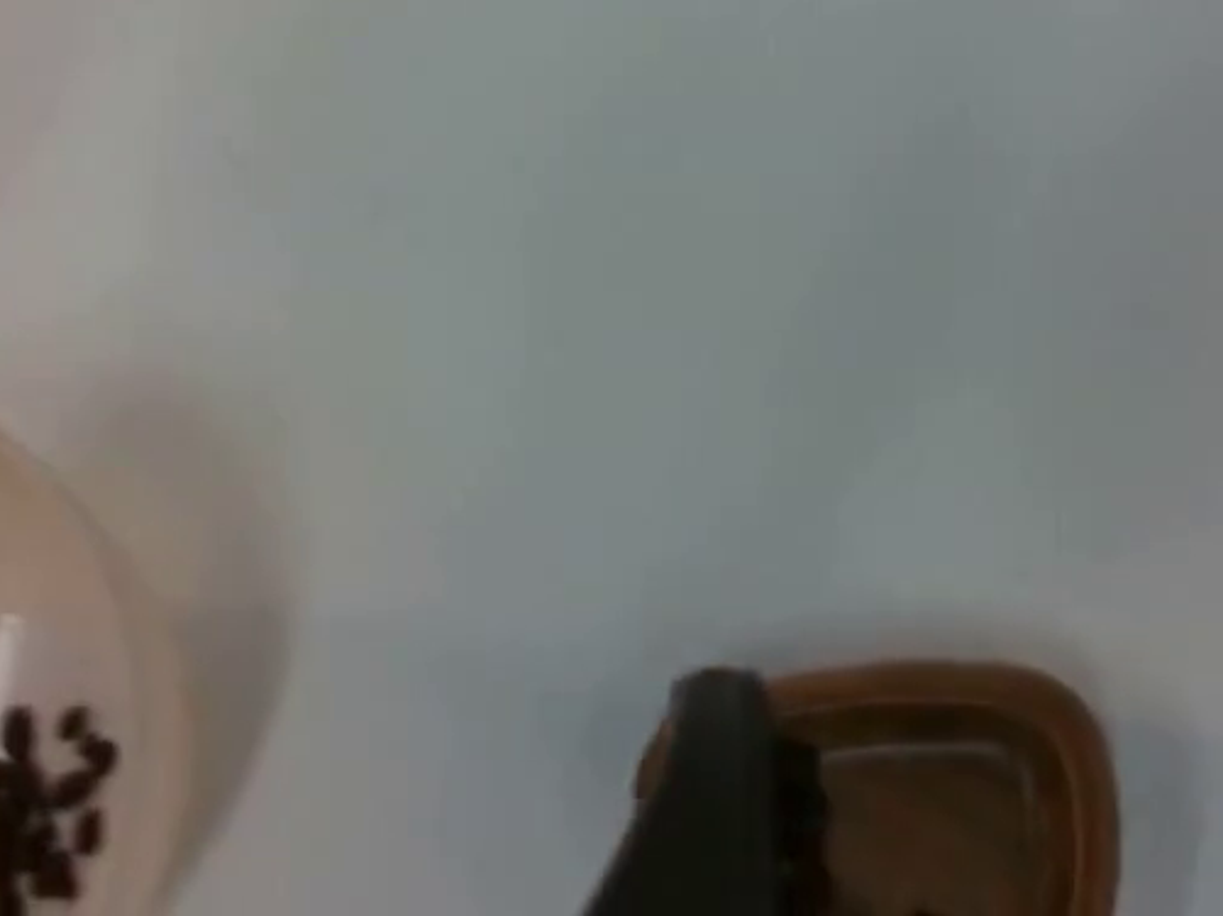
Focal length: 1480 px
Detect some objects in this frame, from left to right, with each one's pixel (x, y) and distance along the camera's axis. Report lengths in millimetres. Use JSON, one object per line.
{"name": "dark brown bean", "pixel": [18, 734], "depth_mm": 355}
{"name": "dark brown bean", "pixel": [28, 785], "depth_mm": 351}
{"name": "dark brown bean", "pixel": [40, 839], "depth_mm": 347}
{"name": "dark brown bean", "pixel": [54, 878], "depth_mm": 344}
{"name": "dark brown bean", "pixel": [72, 790], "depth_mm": 348}
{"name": "dark brown bean", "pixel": [74, 726], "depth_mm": 352}
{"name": "dark brown bean", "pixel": [89, 834], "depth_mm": 345}
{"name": "dark brown bean", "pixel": [101, 756], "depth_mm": 349}
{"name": "brown plastic container", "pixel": [953, 787], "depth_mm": 301}

